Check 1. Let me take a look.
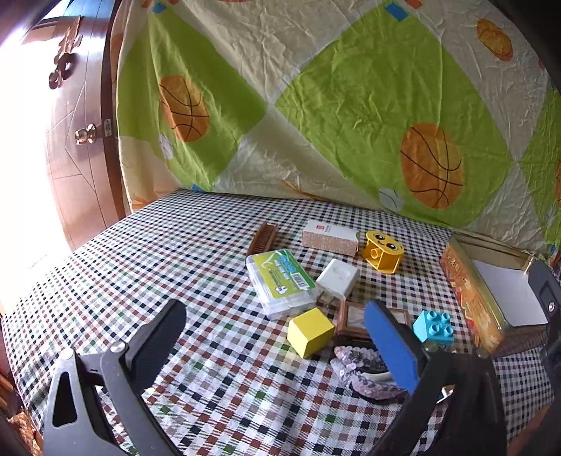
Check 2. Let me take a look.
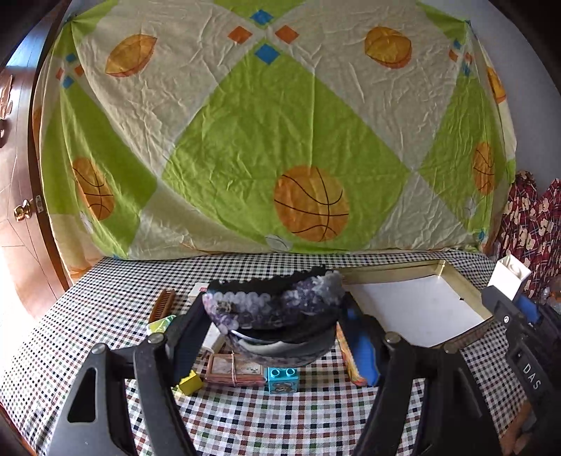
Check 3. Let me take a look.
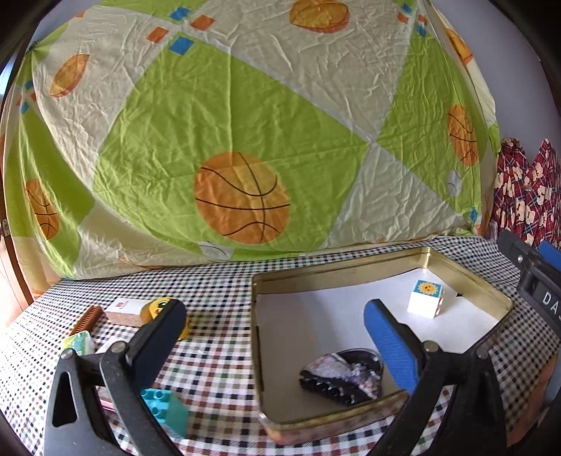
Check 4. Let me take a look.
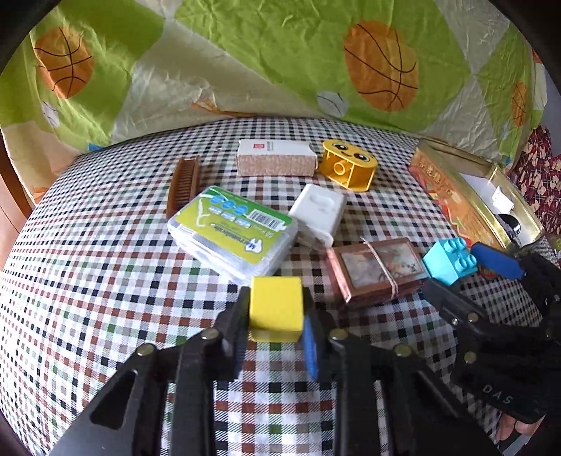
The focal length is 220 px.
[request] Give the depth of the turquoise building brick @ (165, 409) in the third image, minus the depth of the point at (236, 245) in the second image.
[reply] -0.387 m
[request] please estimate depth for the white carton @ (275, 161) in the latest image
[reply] 0.198 m
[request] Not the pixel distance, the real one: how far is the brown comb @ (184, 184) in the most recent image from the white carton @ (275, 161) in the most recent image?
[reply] 0.089 m
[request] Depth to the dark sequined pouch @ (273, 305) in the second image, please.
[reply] 0.094 m
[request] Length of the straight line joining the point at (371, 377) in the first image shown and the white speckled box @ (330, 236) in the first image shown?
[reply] 0.196 m
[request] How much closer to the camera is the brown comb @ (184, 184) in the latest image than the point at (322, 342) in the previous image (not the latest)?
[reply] 0.029 m
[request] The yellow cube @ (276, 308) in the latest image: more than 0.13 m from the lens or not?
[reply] no
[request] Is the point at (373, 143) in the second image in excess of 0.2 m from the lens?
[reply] yes
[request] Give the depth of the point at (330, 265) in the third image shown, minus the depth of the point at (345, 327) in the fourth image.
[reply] 0.162 m
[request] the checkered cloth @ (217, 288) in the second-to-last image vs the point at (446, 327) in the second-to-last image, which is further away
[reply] the checkered cloth @ (217, 288) in the second-to-last image
